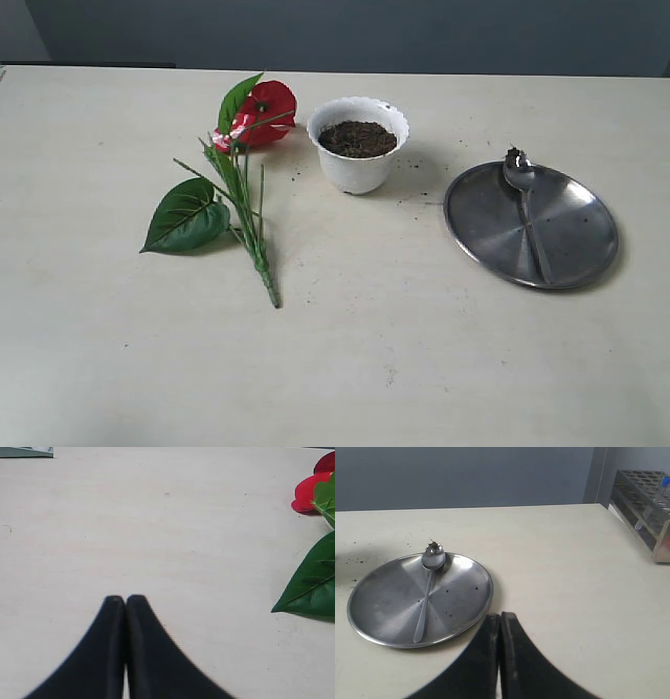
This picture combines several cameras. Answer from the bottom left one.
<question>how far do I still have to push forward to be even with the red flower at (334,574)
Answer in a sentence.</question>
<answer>Along the tool axis, the red flower at (334,574) sits beyond the tool tip by 7.8 inches.</answer>
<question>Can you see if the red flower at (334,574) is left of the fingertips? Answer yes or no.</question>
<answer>no</answer>
